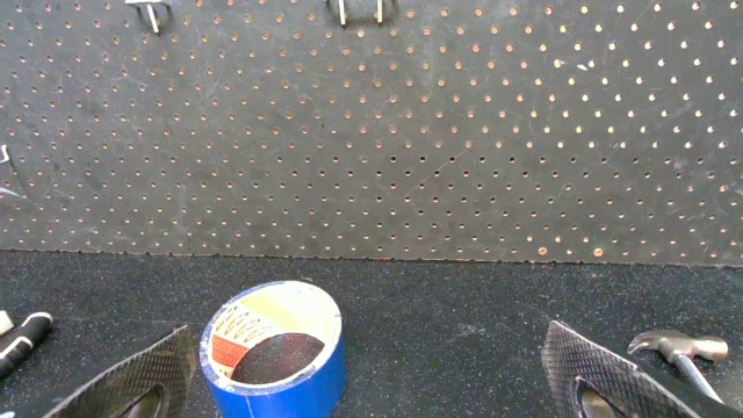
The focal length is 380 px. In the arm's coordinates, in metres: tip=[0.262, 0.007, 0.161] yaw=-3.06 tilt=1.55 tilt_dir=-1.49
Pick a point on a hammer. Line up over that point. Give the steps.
Hammer: at (677, 346)
Where the gripper would land: below the picture
Error right in the picture ≈ 0.207 m
Error up in the picture ≈ 0.113 m
Picture right, in the arm's axes = (cos(yaw), sin(yaw)) = (cos(-3.06), sin(-3.06)) = (-0.997, -0.082)
Picture up, in the arm's axes = (-sin(yaw), cos(yaw)) = (0.082, -0.997)
Move = error right · picture right + error up · picture up = 0.207 · (-0.997, -0.082) + 0.113 · (0.082, -0.997) = (-0.197, -0.130) m
Goal = tip + move = (0.262, 0.007) + (-0.197, -0.130) = (0.065, -0.123) m
Length of the move = √((-0.197)² + (-0.130)²) = 0.236 m
Lined up before the move (within 0.02 m)? 0.236 ≥ 0.02, so no
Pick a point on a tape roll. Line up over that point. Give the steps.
Tape roll: at (285, 312)
Where the gripper would land: below the picture
Error right in the picture ≈ -0.071 m
Error up in the picture ≈ 0.143 m
Picture right, in the arm's axes = (cos(yaw), sin(yaw)) = (cos(-3.06), sin(-3.06)) = (-0.997, -0.082)
Picture up, in the arm's axes = (-sin(yaw), cos(yaw)) = (0.082, -0.997)
Move = error right · picture right + error up · picture up = -0.071 · (-0.997, -0.082) + 0.143 · (0.082, -0.997) = (0.083, -0.137) m
Goal = tip + move = (0.262, 0.007) + (0.083, -0.137) = (0.345, -0.130) m
Length of the move = √(0.083² + (-0.137)²) = 0.160 m
Lined up before the move (within 0.02 m)? 0.160 ≥ 0.02, so no
